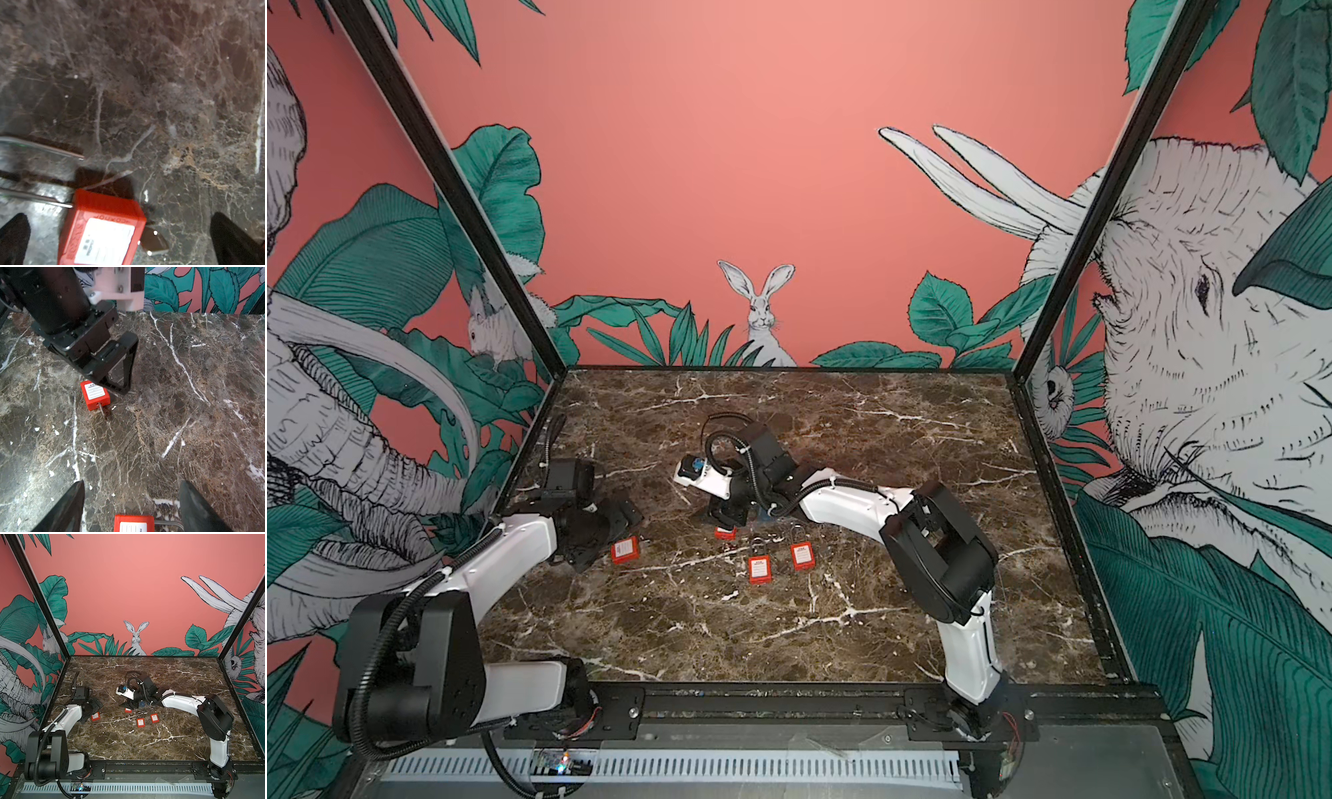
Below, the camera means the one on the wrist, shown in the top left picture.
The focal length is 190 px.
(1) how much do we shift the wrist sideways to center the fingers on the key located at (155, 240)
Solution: 1.2 in right.
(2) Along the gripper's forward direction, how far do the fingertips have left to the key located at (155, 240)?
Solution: Approximately 0.9 in.
